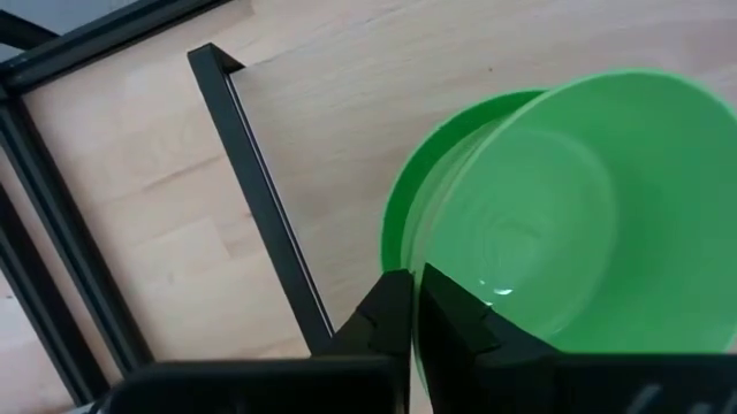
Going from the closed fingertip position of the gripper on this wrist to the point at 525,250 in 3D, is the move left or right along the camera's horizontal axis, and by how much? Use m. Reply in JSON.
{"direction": "right", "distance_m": 0.050}

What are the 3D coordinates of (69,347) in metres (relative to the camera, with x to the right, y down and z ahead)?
(-0.245, 0.111, 0.299)

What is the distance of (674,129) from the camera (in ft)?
0.400

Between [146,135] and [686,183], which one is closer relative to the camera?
[686,183]

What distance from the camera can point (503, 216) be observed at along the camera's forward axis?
0.140 metres

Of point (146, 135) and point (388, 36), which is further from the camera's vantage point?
point (146, 135)

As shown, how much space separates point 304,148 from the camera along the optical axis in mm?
185

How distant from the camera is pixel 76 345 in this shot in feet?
0.996

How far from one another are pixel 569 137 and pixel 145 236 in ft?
1.027

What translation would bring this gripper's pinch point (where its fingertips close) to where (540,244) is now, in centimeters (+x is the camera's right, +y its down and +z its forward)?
(5.6, -0.6, 3.5)

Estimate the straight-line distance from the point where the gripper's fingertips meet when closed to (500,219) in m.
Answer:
0.052

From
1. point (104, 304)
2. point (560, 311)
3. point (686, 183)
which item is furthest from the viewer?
point (104, 304)

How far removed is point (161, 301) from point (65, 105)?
7.14 inches

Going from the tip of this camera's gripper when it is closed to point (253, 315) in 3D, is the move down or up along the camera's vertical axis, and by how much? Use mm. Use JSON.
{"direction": "down", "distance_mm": 67}

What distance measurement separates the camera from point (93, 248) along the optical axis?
303mm

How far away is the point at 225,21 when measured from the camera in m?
0.288

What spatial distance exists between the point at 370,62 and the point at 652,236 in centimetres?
14.0

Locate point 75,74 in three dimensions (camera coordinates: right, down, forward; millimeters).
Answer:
(-243, -112, 302)

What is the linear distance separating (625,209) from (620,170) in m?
0.016

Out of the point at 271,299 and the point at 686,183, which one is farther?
the point at 271,299

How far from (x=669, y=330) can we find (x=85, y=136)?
1.318ft

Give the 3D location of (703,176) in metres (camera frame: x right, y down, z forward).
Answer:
(0.113, -0.012, 0.125)

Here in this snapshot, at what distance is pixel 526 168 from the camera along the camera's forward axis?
5.36 inches

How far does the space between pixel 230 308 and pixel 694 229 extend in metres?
0.299

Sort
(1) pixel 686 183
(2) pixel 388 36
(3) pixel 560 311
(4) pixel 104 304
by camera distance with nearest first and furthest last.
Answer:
(1) pixel 686 183
(3) pixel 560 311
(2) pixel 388 36
(4) pixel 104 304

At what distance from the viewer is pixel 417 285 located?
0.300ft

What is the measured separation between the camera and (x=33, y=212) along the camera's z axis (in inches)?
11.86
